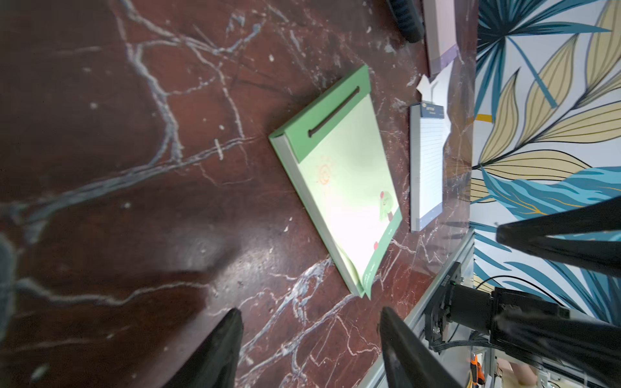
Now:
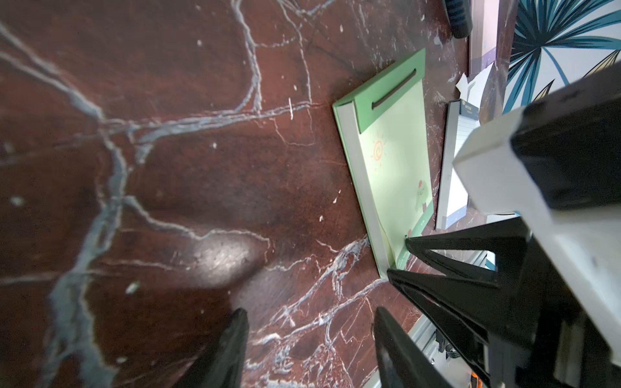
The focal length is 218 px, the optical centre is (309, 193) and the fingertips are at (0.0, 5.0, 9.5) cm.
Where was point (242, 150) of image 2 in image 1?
[163, 203]
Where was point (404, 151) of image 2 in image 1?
[358, 167]
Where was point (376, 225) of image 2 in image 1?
[334, 247]
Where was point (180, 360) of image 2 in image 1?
out of view
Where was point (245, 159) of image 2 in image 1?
[168, 211]
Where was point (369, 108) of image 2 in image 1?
[305, 136]
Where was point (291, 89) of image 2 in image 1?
[217, 129]
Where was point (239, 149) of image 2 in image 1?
[159, 202]
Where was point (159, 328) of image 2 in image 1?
out of view
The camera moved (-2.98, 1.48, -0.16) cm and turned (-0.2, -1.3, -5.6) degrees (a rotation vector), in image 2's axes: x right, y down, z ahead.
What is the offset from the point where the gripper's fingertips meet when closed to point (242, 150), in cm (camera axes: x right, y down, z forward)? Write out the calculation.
In image 1: (163, 203)
Lens distortion: small
Corrected for the turn = (163, 203) rotated by (0.2, 1.3, 5.6) degrees = (170, 188)
Disparity in x = 170 - 242 = -72 px
Pixels from centre = 170 - 309 = -139 px
Depth = (focal length · move right - pixels from centre · move ahead) / disparity = (218 · (-2.98) - (-139) · (-0.16)) / (-72) = (-649.64 - 22.24) / (-72) = -671.88 / (-72) = 9.3 cm
Right of the camera = (x - centre x) · depth / focal length = (242 - 309) · 9.3 / 218 = -2.9 cm
Down from the camera = (y - centre y) · depth / focal length = (150 - 193) · 9.3 / 218 = -1.8 cm
Offset = (right, down, depth) - fingertips = (-2.9, -1.8, 9.3) - (0.0, 5.0, 9.5) = (-2.9, -6.8, -0.2) cm
Between the fingers? no
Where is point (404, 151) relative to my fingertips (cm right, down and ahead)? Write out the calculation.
In image 1: (358, 167)
Lens distortion: small
Corrected for the turn = (358, 167) rotated by (0.2, 1.3, 5.6) degrees = (366, 171)
Disparity in x = 366 - 404 = -38 px
Pixels from centre = 366 - 309 = 57 px
Depth = (focal length · move right - pixels from centre · move ahead) / disparity = (218 · (-2.98) - 57 · (-0.16)) / (-38) = (-649.64 - (-9.12)) / (-38) = -640.52 / (-38) = 16.9 cm
Right of the camera ≈ 7.4 cm
Down from the camera ≈ -3.0 cm
Offset = (right, down, depth) - fingertips = (7.4, -3.0, 16.9) - (0.0, 5.0, 9.5) = (7.4, -8.0, 7.4) cm
Between the fingers? no
